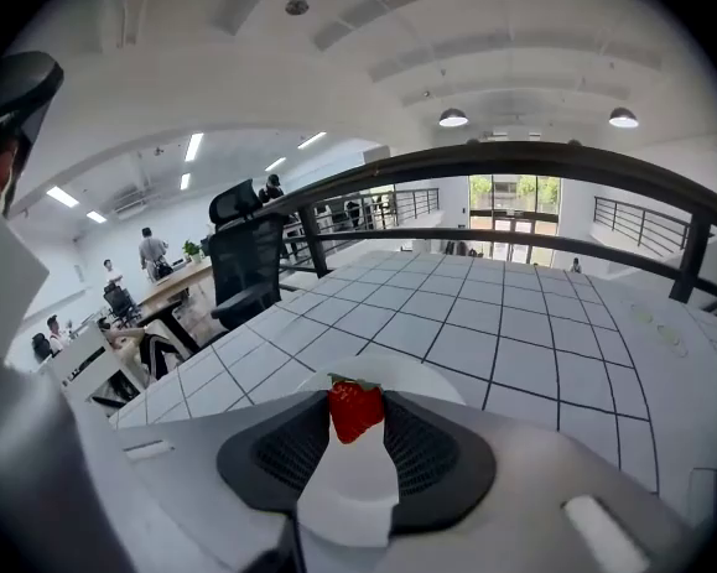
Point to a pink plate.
This photo doesn't show any pink plate.
Point to a strawberry, then give the depth in cm.
(353, 404), 8.7cm
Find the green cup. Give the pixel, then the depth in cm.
I don't see any green cup in this image.
Point to the plate.
(437, 376)
